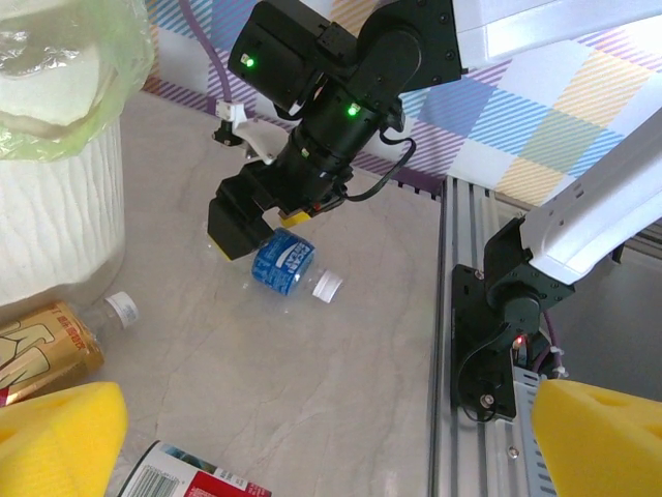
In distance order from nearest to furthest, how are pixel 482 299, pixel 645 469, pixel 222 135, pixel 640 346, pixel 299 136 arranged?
pixel 645 469
pixel 299 136
pixel 222 135
pixel 482 299
pixel 640 346

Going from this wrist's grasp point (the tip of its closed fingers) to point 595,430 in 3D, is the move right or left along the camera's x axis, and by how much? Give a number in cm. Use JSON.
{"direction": "right", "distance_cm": 4.9}

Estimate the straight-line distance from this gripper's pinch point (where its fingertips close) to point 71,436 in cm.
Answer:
5.1

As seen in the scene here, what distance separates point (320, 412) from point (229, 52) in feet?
1.836

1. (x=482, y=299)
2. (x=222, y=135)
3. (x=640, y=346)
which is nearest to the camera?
(x=222, y=135)

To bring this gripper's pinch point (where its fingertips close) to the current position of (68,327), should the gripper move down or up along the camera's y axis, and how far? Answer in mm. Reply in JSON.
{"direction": "down", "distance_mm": 24}

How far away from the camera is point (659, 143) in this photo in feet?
0.929

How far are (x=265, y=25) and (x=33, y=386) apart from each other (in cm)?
30.4

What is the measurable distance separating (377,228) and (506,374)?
24.5cm

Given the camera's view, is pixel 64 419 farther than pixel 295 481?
No

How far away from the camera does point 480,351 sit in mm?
451

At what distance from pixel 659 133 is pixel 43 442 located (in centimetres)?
37.7

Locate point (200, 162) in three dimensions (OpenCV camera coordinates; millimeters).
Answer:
(-175, -123, 568)

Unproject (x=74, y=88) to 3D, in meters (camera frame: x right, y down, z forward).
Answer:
(-0.143, -0.092, 0.229)

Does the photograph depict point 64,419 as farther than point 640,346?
No

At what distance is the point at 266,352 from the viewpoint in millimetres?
406

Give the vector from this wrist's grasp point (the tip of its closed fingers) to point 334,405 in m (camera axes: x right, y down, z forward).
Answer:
(0.008, 0.114, 0.295)

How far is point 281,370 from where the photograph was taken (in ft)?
1.308

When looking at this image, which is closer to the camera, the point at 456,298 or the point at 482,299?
the point at 482,299

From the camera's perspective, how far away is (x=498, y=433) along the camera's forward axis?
16.22 inches

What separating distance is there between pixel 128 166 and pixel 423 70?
41.1cm

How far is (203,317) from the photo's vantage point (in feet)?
1.357

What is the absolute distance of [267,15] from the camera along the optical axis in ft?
0.922

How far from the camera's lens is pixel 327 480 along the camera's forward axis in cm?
34.3

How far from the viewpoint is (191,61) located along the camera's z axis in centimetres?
67.1

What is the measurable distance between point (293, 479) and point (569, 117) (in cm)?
61.3

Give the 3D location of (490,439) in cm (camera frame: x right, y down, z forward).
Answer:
(16.7, 19.1, 40.6)
